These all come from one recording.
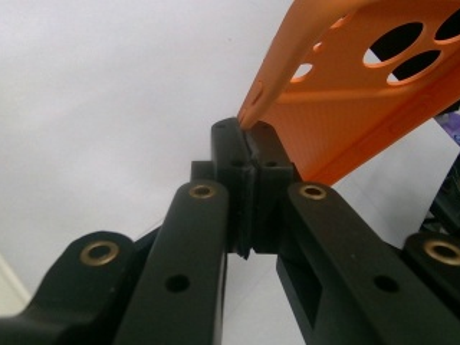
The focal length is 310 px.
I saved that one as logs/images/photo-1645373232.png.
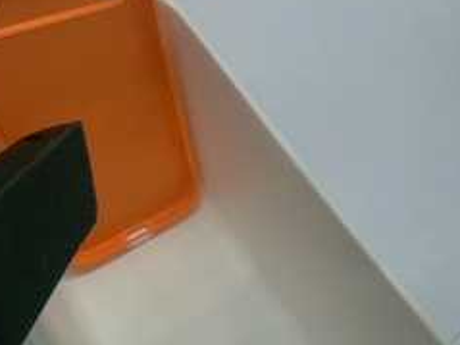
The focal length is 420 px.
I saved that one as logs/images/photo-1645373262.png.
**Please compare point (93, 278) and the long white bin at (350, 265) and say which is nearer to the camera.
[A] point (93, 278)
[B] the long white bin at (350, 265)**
B

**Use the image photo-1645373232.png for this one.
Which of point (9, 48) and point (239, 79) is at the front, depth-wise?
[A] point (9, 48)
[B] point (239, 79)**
A

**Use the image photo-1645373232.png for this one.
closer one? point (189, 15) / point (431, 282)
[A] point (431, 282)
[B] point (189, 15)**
A

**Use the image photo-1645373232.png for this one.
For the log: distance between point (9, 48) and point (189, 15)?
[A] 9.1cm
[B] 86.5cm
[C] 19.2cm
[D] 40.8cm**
C

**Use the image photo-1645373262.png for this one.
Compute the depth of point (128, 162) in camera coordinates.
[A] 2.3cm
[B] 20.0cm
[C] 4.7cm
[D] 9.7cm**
B

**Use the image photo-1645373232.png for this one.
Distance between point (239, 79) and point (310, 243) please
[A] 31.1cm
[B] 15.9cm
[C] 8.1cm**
A

